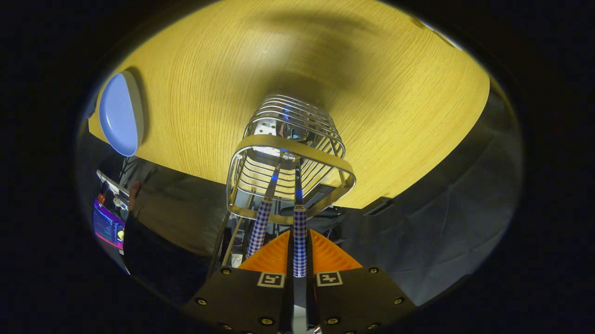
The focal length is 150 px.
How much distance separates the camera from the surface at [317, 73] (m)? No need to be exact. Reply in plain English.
The surface at [317, 73] is at a depth of 0.12 m.

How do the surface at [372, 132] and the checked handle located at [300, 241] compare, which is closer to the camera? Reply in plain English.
Comparing how far the surface at [372, 132] and the checked handle located at [300, 241] are from the camera, the nearer is the checked handle located at [300, 241].

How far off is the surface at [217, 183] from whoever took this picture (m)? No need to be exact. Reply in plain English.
From the lens, the surface at [217, 183] is about 0.50 m away.

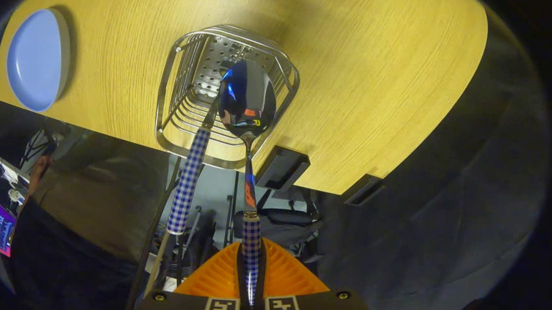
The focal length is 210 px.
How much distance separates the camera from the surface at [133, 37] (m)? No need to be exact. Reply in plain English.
The surface at [133, 37] is at a depth of 0.15 m.

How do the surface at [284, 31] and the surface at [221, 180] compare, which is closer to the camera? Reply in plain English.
Comparing how far the surface at [284, 31] and the surface at [221, 180] are from the camera, the nearer is the surface at [284, 31].

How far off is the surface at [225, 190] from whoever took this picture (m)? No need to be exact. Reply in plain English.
From the lens, the surface at [225, 190] is about 1.44 m away.

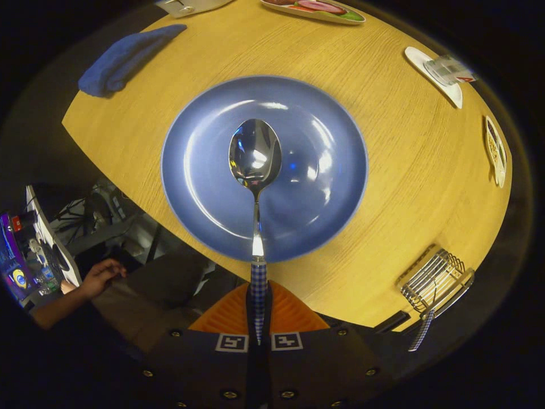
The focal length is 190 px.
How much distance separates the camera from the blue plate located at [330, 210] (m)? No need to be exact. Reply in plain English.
The blue plate located at [330, 210] is at a depth of 0.19 m.

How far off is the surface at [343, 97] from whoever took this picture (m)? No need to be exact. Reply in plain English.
From the lens, the surface at [343, 97] is about 0.17 m away.

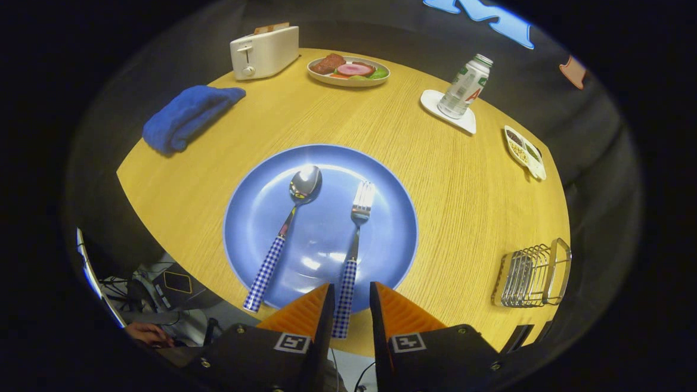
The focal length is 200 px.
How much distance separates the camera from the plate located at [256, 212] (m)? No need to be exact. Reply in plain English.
The plate located at [256, 212] is at a depth of 0.21 m.

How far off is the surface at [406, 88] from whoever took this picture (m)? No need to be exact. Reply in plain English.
From the lens, the surface at [406, 88] is about 0.40 m away.

